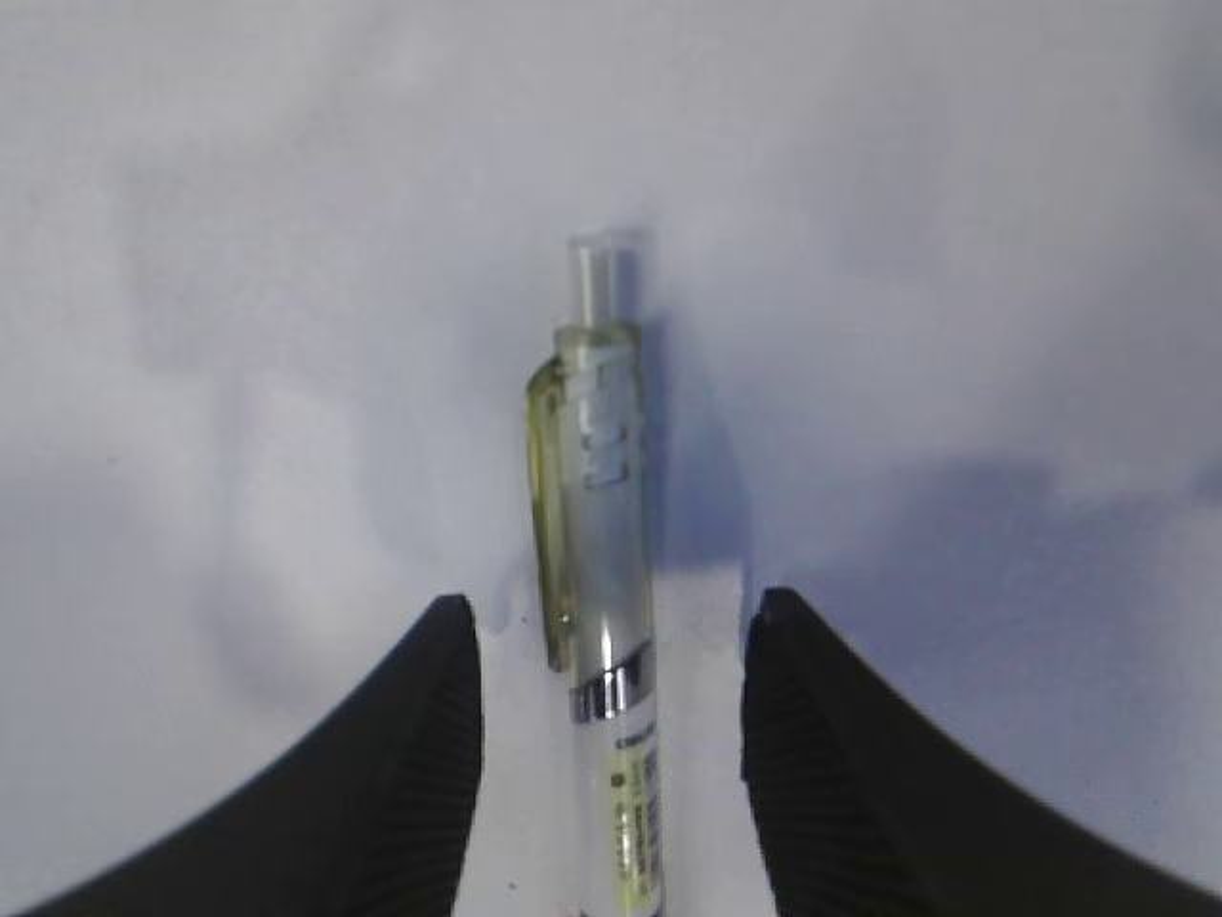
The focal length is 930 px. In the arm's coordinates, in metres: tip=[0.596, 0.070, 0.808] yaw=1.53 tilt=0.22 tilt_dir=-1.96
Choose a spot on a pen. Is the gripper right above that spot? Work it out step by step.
Pen: at (608, 633)
Where the gripper would land: (606, 614)
Offset right in the image ≈ 0.000 m
Offset up in the image ≈ -0.003 m
Image right, in the arm's axes = (cos(yaw), sin(yaw)) = (cos(1.53), sin(1.53)) = (0.041, 0.999)
Image up, in the arm's axes = (-sin(yaw), cos(yaw)) = (-0.999, 0.041)
Move = offset right × image right + offset up × image up = 0.000 × (0.041, 0.999) + (-0.003) × (-0.999, 0.041) = (0.003, 0.000) m
Goal = tip + move = (0.596, 0.070) + (0.003, 0.000) = (0.599, 0.070) m
Distance to move = √(0.003² + 0.000²) = 0.003 m
Lined up (within 0.02 m)? 0.003 < 0.02, so yes
